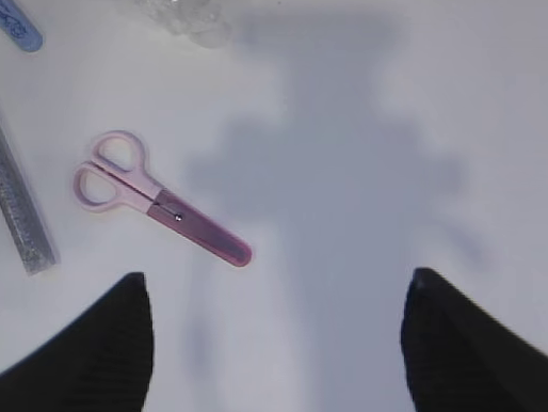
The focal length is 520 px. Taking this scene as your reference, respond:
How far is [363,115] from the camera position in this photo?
12.72 inches

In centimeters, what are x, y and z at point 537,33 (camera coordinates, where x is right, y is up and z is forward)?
(16.3, 10.6, 31.9)

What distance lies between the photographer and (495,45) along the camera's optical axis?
0.320 metres

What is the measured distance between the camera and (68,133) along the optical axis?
336 millimetres

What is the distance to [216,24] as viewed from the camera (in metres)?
0.335

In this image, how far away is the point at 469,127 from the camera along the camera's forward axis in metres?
0.317

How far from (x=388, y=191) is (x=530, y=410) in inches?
10.02

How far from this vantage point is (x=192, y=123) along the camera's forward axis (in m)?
0.331

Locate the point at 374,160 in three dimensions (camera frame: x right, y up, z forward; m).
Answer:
(0.062, 0.028, 0.320)

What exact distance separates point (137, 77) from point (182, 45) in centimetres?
3.6

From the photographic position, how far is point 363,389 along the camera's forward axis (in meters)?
0.310

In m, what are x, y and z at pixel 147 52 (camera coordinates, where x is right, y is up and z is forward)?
(-0.082, 0.100, 0.337)

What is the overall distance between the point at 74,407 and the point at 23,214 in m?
0.275

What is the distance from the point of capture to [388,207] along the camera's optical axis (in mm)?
317

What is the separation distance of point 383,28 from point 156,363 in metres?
0.249

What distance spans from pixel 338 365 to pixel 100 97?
0.222 m

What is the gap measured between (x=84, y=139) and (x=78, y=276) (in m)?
0.086

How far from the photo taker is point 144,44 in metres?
0.338
